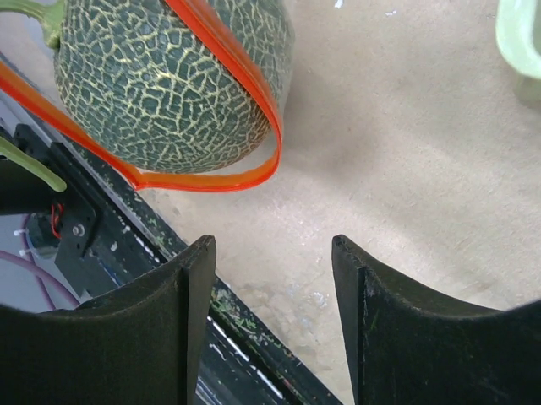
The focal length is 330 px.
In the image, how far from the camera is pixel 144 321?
0.229ft

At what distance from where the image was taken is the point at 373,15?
0.210 m

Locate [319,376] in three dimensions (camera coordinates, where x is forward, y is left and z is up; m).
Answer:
(0.251, -0.033, -0.129)

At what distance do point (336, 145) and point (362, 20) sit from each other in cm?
8.2

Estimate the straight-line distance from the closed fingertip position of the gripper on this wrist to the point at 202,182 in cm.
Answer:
6.9

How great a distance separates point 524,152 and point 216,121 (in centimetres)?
16.4

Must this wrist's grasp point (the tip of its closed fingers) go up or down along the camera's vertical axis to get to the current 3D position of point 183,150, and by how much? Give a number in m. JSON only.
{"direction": "up", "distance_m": 0.041}

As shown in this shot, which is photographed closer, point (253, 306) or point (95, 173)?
point (253, 306)

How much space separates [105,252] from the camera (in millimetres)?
366

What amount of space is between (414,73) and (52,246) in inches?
17.66

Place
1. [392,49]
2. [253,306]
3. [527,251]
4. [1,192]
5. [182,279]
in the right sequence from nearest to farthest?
[182,279]
[527,251]
[392,49]
[253,306]
[1,192]

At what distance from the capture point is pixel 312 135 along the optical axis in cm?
23.8

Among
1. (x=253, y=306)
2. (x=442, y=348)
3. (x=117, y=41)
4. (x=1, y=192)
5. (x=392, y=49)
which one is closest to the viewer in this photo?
(x=442, y=348)

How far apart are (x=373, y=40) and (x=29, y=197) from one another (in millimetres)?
383

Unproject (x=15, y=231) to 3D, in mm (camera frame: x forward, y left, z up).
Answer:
(452, 359, -34)

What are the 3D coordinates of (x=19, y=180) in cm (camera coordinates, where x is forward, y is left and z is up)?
(35.4, 27.8, 2.9)

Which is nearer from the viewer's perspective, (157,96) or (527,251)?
(157,96)

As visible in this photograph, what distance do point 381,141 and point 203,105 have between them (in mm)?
127

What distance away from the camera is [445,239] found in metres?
0.200

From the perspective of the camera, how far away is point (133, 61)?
12.2 centimetres

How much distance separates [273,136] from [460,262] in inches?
5.99

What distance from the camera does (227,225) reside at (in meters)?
0.283

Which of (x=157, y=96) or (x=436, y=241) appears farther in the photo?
(x=436, y=241)

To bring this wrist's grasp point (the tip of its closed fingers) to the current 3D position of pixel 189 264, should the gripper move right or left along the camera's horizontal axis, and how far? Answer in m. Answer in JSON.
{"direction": "left", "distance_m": 0.027}

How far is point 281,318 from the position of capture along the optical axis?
0.264 m

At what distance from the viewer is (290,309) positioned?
10.20 inches

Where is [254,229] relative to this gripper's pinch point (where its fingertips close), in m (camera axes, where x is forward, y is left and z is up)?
(0.121, 0.017, -0.002)
